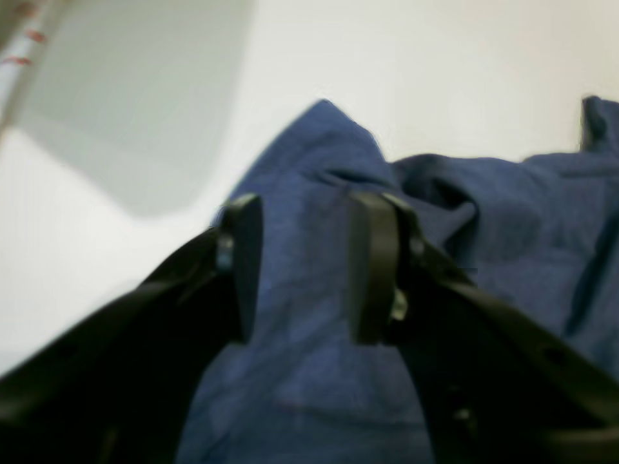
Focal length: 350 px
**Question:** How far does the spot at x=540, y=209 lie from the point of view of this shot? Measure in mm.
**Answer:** 304 mm

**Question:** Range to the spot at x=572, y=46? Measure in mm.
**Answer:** 386 mm

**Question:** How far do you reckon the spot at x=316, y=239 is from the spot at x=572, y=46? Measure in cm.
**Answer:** 38.8 cm

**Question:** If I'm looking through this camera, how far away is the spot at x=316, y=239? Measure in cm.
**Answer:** 25.2 cm

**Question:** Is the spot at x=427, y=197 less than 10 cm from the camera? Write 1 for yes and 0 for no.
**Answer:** 0

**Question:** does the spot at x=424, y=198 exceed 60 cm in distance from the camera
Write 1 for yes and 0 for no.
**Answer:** 0

